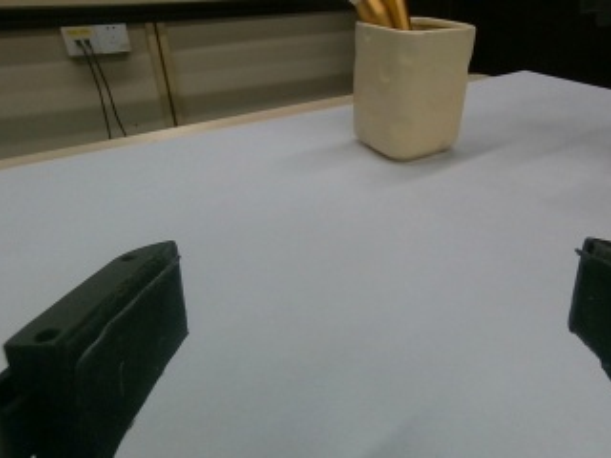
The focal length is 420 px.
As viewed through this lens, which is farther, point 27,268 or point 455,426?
point 27,268

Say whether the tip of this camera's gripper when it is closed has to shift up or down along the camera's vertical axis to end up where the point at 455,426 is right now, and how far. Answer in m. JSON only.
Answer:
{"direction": "down", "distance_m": 0.072}

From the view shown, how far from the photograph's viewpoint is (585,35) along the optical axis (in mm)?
940

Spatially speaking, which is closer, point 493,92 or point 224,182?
point 224,182

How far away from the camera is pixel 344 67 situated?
1.79 m

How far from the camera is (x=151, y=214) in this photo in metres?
0.31

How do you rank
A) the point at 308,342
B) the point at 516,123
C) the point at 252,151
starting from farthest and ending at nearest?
the point at 516,123 > the point at 252,151 > the point at 308,342

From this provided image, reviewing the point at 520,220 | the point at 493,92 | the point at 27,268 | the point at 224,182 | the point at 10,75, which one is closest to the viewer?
the point at 27,268

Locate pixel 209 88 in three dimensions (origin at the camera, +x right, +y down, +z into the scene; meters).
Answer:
(-0.343, -0.503, 1.513)

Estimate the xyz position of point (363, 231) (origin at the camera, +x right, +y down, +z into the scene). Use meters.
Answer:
(0.040, 0.002, 0.279)

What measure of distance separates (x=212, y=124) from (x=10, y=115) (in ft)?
3.32

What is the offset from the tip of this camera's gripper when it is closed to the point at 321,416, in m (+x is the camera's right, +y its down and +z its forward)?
(-0.011, 0.069, 0.056)

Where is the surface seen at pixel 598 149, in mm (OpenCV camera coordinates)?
(288, -78, 384)

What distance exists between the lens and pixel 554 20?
1.01 meters

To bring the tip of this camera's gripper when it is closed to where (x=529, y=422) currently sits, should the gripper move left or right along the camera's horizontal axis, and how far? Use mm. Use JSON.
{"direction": "right", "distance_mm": 73}

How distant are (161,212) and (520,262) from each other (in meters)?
0.25

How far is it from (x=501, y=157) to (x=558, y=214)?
0.331ft

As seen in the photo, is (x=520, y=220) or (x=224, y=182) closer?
(x=520, y=220)

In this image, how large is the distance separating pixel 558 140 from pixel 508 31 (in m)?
0.97

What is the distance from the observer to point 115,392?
7.1cm

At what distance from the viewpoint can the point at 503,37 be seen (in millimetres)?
1199

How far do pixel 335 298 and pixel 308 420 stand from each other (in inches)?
2.86

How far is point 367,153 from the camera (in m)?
0.39

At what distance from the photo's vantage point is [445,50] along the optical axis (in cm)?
32.1

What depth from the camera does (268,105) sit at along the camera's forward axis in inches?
65.96

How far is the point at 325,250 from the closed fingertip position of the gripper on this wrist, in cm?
15.1

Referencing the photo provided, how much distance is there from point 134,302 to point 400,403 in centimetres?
13.3
